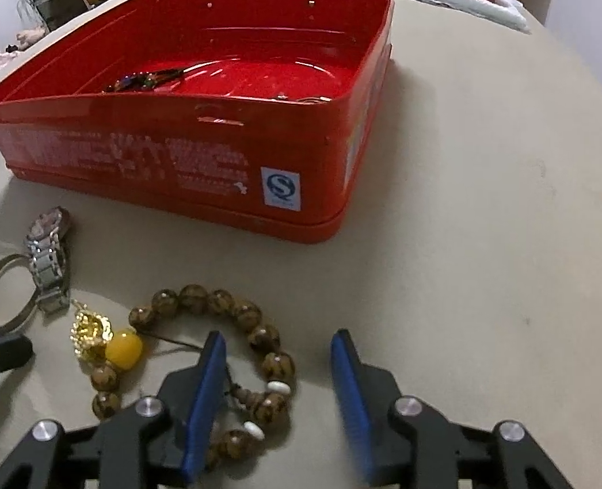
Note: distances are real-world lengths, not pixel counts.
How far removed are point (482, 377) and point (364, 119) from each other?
0.122 metres

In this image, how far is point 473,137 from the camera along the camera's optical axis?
20.8cm

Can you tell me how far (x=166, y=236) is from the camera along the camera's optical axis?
0.519ft

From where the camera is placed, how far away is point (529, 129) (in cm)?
22.3

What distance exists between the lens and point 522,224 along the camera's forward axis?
0.163 m

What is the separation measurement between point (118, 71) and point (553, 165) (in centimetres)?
37.6

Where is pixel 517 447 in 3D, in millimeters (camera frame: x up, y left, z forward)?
(-43, -48, 56)

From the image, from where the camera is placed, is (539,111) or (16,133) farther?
(539,111)

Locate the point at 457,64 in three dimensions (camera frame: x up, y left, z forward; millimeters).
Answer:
(175, -154, 287)

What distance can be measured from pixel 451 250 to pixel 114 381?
152 mm

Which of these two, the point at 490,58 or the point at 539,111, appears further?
the point at 490,58

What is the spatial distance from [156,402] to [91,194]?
0.504ft

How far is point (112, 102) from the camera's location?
0.119m

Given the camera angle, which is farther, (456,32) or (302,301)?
(456,32)

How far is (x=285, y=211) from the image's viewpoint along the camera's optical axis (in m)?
0.141

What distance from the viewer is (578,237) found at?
15.8 centimetres

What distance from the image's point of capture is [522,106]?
0.246 metres
